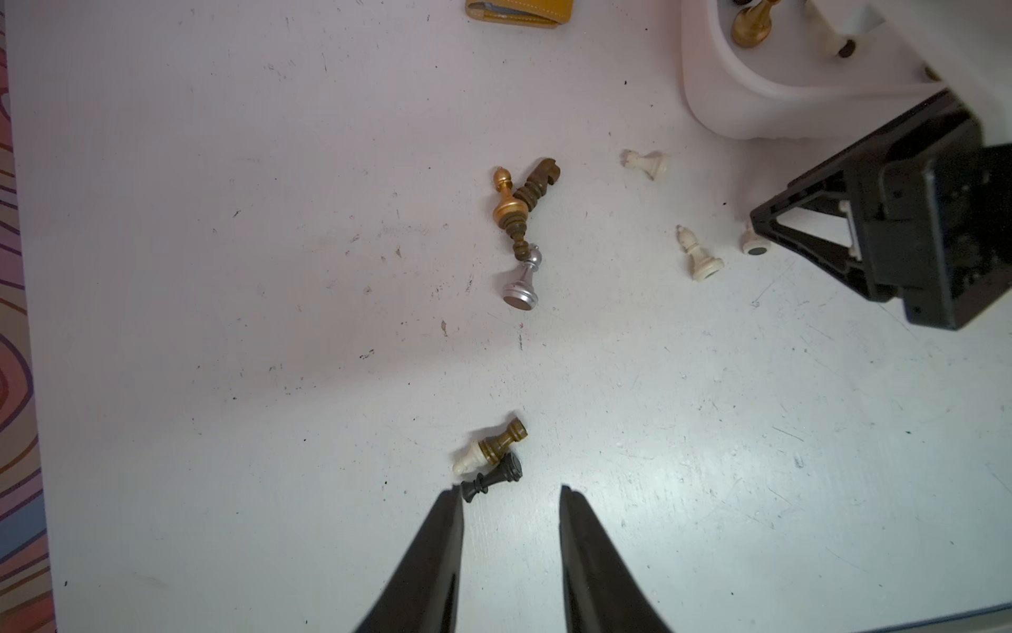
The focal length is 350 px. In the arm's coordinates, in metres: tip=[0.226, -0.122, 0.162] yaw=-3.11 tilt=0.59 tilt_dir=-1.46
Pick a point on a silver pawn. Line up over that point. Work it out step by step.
Silver pawn: pixel (518, 291)
Spot straight below the gripper: (519, 417)
Error right in the picture ≈ 0.000 m
Error up in the picture ≈ 0.079 m
Picture right, in the arm's axes = (cos(yaw), sin(yaw)) = (cos(-3.11), sin(-3.11)) = (-1.000, -0.032)
Picture up, in the arm's axes = (-sin(yaw), cos(yaw)) = (0.032, -1.000)
Move = error right × picture right + error up × picture up = 0.000 × (-1.000, -0.032) + 0.079 × (0.032, -1.000) = (0.003, -0.079) m
New position = tip + move = (0.226, -0.122) + (0.003, -0.079) = (0.229, -0.201) m
Length of the move = √(0.003² + (-0.079)²) = 0.079 m
Lined up before the move (within 0.02 m)? 0.079 ≥ 0.02, so no
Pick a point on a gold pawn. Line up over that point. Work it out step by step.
Gold pawn: pixel (753, 25)
Spot straight below the gripper: (519, 417)
Error right in the picture ≈ 0.166 m
Error up in the picture ≈ 0.251 m
Picture right, in the arm's axes = (cos(yaw), sin(yaw)) = (cos(-3.11), sin(-3.11)) = (-1.000, -0.032)
Picture up, in the arm's axes = (-sin(yaw), cos(yaw)) = (0.032, -1.000)
Move = error right × picture right + error up × picture up = 0.166 × (-1.000, -0.032) + 0.251 × (0.032, -1.000) = (-0.158, -0.256) m
New position = tip + move = (0.226, -0.122) + (-0.158, -0.256) = (0.068, -0.378) m
Length of the move = √((-0.158)² + (-0.256)²) = 0.301 m
Lined up before the move (within 0.02 m)? 0.301 ≥ 0.02, so no
